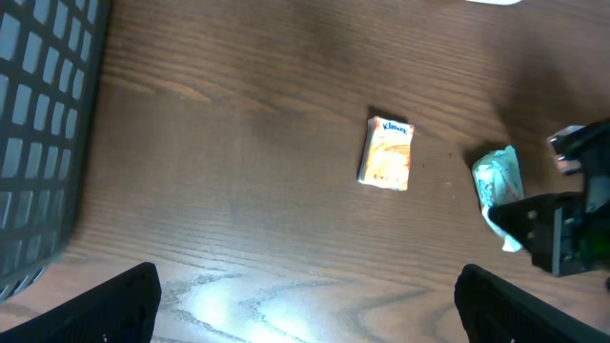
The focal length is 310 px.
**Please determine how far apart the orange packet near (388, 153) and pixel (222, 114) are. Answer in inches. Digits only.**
7.3

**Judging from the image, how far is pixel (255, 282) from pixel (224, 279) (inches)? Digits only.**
1.3

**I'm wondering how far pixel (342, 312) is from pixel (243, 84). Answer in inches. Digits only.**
11.1

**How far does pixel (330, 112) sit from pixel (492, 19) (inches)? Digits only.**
9.9

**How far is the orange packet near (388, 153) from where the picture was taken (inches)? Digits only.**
13.1

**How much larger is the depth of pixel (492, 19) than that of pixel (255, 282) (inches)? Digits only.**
2.3

